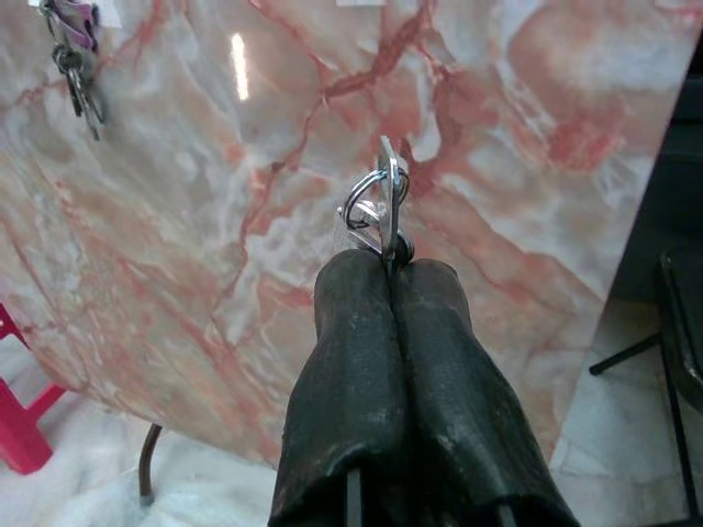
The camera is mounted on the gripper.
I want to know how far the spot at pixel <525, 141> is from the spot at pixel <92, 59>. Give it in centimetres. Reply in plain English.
Straight-line distance, the spot at pixel <525, 141> to the spot at pixel <92, 59>: 36.6 cm.
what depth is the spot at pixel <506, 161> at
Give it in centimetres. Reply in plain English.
The depth at the spot at pixel <506, 161> is 30.0 cm.
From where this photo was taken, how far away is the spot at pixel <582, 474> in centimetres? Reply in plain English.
The range from the camera to the spot at pixel <582, 474> is 88.0 cm.
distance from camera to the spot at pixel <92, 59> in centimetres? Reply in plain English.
The spot at pixel <92, 59> sits 38.6 cm from the camera.
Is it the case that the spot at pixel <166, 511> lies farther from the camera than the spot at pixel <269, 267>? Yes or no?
Yes
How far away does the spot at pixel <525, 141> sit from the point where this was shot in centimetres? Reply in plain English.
Measured from the camera, the spot at pixel <525, 141> is 28.9 cm away.
